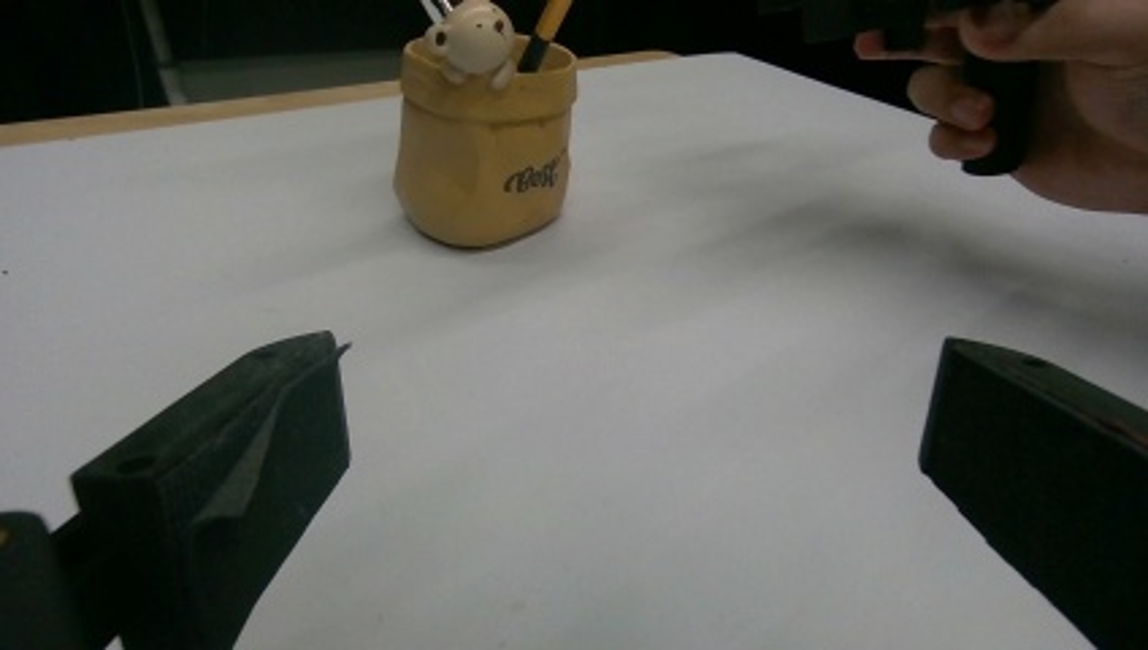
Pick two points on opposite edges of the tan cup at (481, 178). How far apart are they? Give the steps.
Physical span: about 7.2 cm
Opposite edges: (476, 244), (489, 76)
Span in pixels = sqrt((489 - 476)^2 + (244 - 76)^2) = 169 px
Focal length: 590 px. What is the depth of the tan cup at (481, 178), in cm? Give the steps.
Distance = focal length * physical span / span in pixels = 590 * 7.2 / 169 = 25.1 cm
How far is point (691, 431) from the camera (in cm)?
19.8
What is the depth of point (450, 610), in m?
0.143
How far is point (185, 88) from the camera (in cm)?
139.3
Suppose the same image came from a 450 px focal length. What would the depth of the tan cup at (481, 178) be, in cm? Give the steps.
Distance = focal length * physical span / span in pixels = 450 * 7.2 / 169 = 19.2 cm
